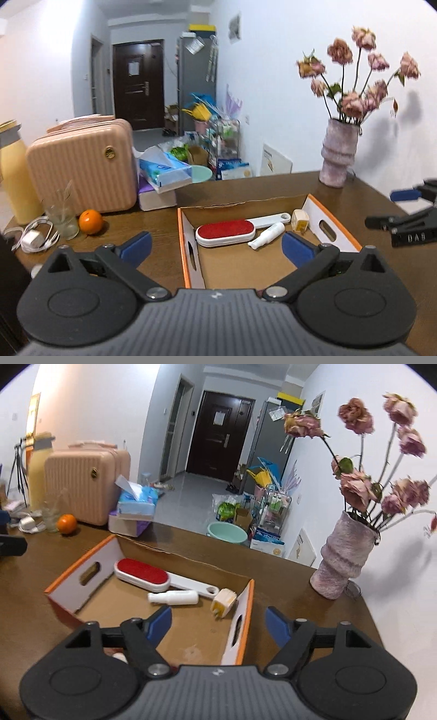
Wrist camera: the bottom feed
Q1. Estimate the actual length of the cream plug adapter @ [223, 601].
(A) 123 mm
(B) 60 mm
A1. B

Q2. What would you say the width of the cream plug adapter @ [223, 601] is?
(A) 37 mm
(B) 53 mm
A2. A

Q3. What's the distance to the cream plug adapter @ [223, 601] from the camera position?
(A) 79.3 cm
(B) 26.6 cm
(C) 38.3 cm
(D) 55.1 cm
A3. C

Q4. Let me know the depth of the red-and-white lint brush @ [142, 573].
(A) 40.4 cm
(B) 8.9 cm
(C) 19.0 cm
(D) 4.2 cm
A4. A

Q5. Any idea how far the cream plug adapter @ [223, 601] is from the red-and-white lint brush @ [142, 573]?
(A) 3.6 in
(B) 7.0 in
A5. B

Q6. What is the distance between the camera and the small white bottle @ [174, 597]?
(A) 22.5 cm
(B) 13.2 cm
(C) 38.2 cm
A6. C

